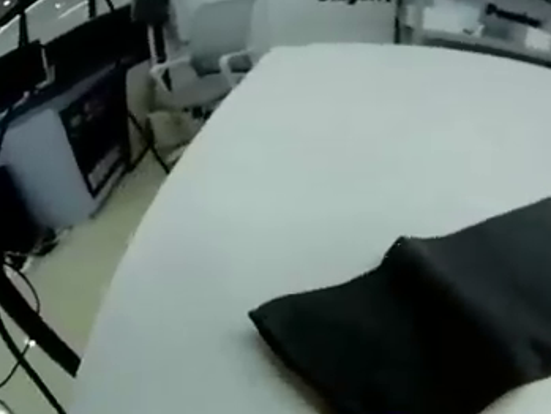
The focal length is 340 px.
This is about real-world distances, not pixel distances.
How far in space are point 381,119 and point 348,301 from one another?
0.255m

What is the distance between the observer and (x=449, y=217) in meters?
0.202

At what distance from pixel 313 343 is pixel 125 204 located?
191.9 centimetres

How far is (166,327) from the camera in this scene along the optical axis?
0.168 meters

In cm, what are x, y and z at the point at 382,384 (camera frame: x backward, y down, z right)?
(-11.5, 7.1, 4.0)

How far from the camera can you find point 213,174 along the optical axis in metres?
0.293

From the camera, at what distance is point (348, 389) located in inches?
4.56

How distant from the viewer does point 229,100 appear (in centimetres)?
47.7

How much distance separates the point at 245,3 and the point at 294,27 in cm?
63.1

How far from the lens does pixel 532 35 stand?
5.103 feet

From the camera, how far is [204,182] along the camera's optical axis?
28.4 cm

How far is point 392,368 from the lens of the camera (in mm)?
122

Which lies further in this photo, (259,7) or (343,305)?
(259,7)

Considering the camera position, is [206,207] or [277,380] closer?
[277,380]

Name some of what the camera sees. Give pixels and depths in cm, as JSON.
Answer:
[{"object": "white table", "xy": [329, 158], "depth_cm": 28.5}, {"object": "broad white bench", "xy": [376, 158], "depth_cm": 27.5}]

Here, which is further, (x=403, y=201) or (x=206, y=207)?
(x=206, y=207)

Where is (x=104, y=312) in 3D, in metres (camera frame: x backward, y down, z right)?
(-0.185, 0.058, -0.111)

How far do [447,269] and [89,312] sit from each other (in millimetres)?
1461
